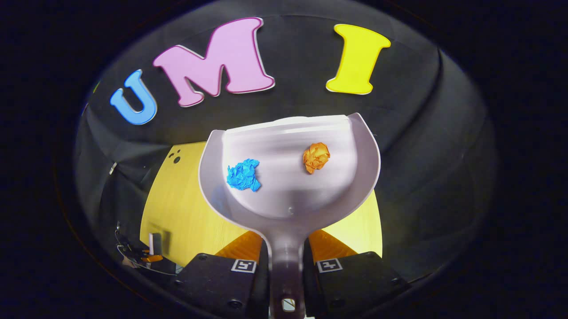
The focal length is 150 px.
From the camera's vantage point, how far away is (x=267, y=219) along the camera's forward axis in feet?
0.455

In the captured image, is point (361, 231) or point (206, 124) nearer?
point (361, 231)

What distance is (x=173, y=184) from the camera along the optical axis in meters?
0.494

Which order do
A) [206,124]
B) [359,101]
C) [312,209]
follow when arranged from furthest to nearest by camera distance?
[206,124] → [359,101] → [312,209]

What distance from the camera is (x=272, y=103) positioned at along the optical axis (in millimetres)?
414

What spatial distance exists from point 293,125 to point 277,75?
25.5 cm

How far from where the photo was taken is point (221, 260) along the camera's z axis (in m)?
0.061

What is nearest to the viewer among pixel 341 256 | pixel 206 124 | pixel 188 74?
pixel 341 256

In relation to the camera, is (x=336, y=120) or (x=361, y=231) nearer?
(x=336, y=120)

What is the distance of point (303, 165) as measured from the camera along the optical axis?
163mm

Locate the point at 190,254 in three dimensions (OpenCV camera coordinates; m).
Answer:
(-0.325, 0.356, 0.302)

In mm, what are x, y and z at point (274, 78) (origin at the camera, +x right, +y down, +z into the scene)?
(-26, -261, 318)

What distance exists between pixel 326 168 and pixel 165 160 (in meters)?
0.868

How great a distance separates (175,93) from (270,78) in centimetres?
33.0

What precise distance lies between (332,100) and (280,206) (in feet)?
1.278

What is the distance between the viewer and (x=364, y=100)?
1.163 ft

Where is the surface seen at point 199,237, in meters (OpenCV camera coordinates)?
(-0.287, 0.284, 0.347)

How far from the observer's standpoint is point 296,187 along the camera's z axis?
0.155 meters

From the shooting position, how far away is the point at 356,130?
15.6cm

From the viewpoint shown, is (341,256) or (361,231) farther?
(361,231)

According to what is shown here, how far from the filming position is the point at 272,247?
9.6 centimetres

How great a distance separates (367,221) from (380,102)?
0.434 m

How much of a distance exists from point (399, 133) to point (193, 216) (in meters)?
0.914
